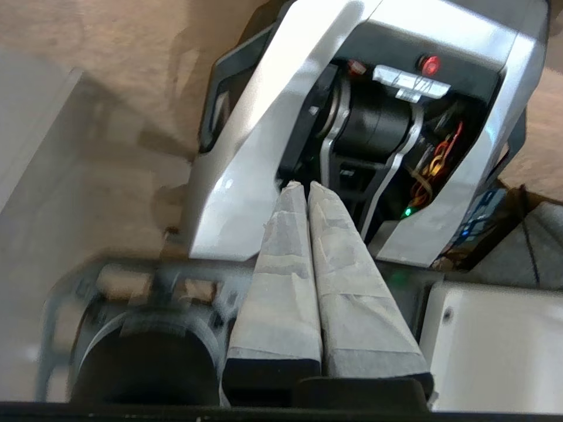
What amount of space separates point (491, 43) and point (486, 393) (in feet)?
1.607

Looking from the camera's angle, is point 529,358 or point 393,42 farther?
point 393,42

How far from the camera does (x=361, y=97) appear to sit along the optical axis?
65.1cm

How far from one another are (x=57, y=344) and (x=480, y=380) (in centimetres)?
33.6

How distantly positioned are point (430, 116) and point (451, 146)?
2.71 inches

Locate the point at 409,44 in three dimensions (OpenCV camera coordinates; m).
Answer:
(0.184, -0.240, 0.556)

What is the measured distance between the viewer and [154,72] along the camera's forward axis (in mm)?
777

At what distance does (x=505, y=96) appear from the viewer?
24.86 inches

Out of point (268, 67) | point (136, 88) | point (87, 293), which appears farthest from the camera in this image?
point (136, 88)

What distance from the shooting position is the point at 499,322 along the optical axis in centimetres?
33.4

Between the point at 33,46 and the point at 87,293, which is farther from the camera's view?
the point at 33,46

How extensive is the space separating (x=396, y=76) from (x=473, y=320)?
15.47 inches

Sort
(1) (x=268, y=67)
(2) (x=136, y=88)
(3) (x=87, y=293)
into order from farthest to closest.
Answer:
(2) (x=136, y=88) > (1) (x=268, y=67) > (3) (x=87, y=293)

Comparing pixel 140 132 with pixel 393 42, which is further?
pixel 140 132

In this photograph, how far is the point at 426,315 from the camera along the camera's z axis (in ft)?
1.154

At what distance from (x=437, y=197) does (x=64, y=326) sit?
2.210 feet

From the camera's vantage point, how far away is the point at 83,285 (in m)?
0.260

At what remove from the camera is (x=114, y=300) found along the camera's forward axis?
0.254m

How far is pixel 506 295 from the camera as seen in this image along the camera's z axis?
1.118 feet

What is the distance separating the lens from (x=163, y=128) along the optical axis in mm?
862

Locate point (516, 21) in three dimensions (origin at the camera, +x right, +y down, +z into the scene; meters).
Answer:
(0.336, -0.270, 0.552)

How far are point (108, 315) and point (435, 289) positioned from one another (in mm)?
279

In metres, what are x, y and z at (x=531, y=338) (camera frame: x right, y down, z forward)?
(0.211, 0.108, 0.324)
